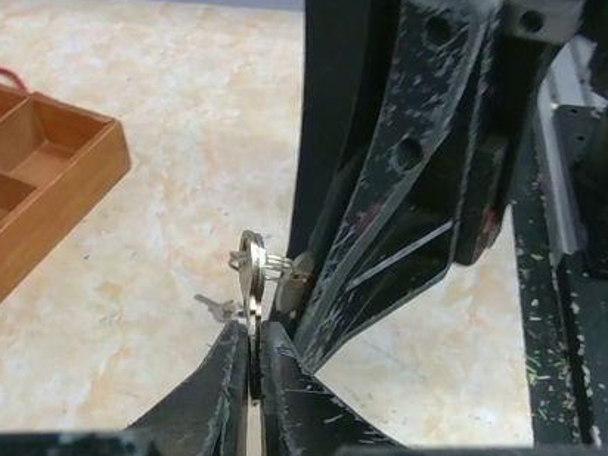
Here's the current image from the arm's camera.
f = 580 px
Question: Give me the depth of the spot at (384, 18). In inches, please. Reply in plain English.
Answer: I'd estimate 6.6 in.

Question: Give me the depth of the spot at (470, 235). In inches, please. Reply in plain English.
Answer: I'd estimate 8.1 in.

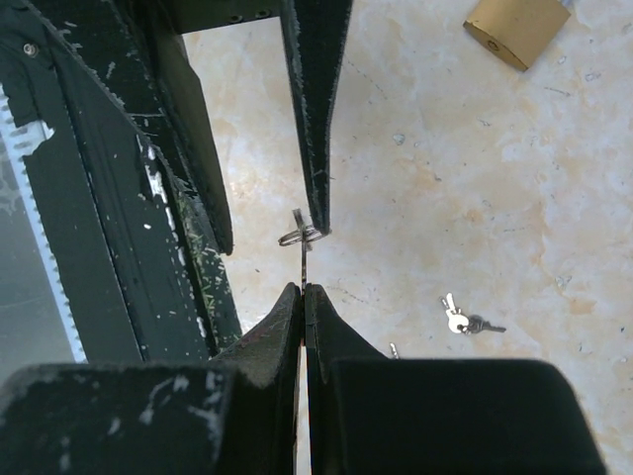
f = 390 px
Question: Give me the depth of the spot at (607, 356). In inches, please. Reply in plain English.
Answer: I'd estimate 12.1 in.

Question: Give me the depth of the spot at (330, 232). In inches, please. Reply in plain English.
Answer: I'd estimate 12.5 in.

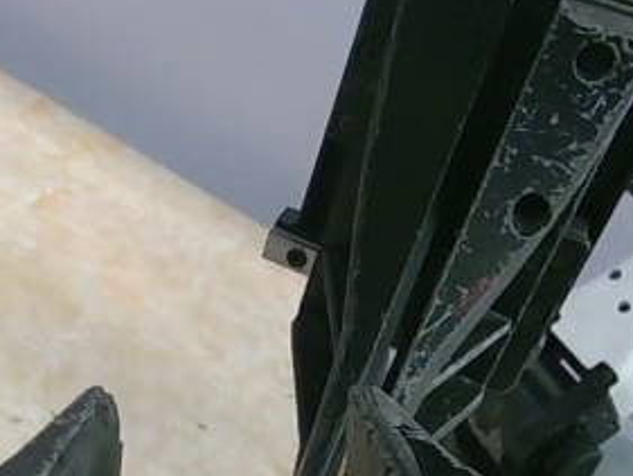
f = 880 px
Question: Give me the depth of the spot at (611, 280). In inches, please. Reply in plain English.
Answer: I'd estimate 19.8 in.

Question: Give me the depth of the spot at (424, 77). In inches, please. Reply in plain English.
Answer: I'd estimate 7.4 in.

